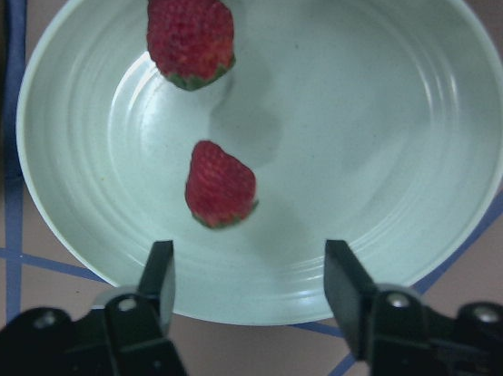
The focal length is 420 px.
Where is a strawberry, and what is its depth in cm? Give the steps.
Pixel: (189, 38)
Opposite edges: (147, 32), (232, 32)
Size in pixels = 232 - 147 = 85 px
True size ~ 2.9 cm
Depth = focal length * true size / size in pixels = 420 * 2.9 / 85 = 14.3 cm
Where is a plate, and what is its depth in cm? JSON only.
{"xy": [359, 100], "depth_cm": 17.3}
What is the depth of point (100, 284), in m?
0.27
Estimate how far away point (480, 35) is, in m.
0.14
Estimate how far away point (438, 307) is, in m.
0.26
